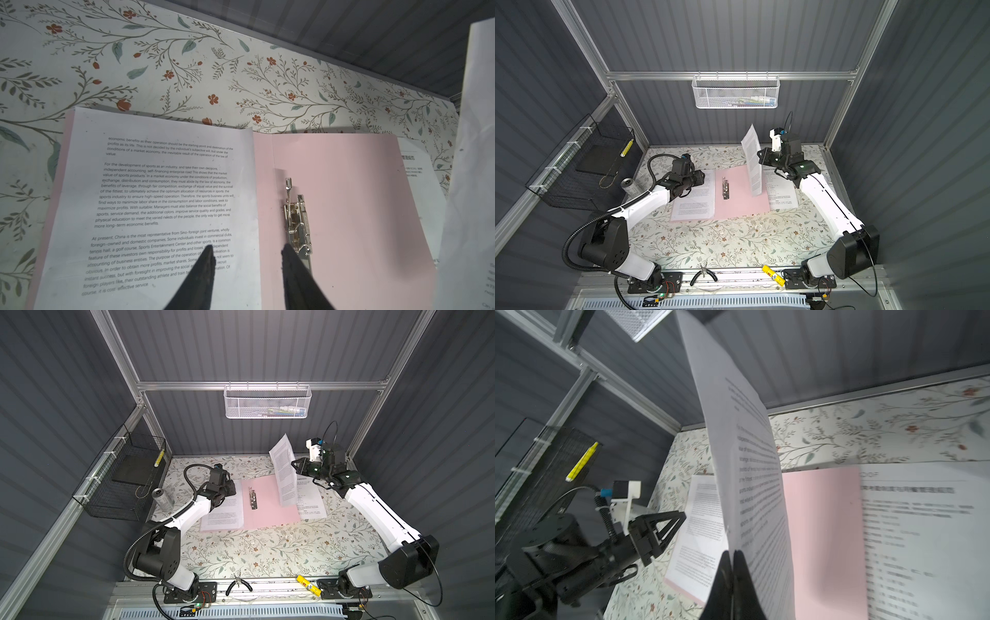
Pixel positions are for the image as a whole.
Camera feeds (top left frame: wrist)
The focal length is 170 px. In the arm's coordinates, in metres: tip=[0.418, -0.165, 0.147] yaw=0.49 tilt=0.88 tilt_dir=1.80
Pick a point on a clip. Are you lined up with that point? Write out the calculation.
Clip: at (295, 222)
Where the gripper would land if lowered straight down: (213, 240)
Offset right in the image ~ 0.110 m
Offset up in the image ~ 0.019 m
Image right, in the arm's axes = (cos(yaw), sin(yaw)) = (cos(0.49), sin(0.49)) = (0.882, 0.471)
Image up, in the arm's axes = (-sin(yaw), cos(yaw)) = (-0.471, 0.882)
Move = offset right * image right + offset up * image up = 0.110 * (0.882, 0.471) + 0.019 * (-0.471, 0.882) = (0.088, 0.069) m
Target = tip + move = (0.418, -0.165) + (0.088, 0.069) = (0.506, -0.096) m
Distance to move = sqrt(0.088**2 + 0.069**2) = 0.112 m
Lined up (within 0.02 m)? 0.112 >= 0.02, so no
